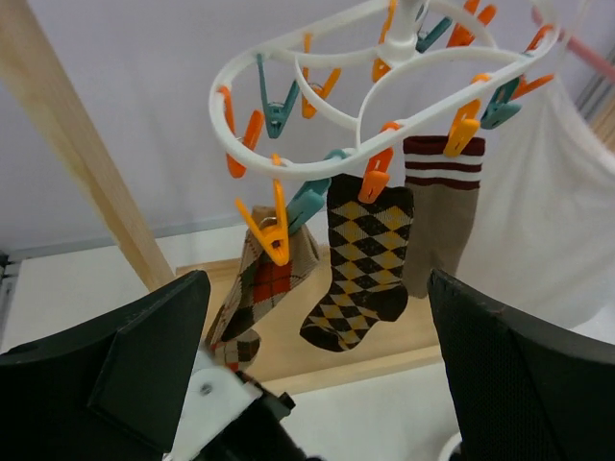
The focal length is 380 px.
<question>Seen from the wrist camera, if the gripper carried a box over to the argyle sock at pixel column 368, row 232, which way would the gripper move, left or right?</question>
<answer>right</answer>
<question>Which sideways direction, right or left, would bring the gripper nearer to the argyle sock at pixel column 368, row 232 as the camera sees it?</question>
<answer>right</answer>
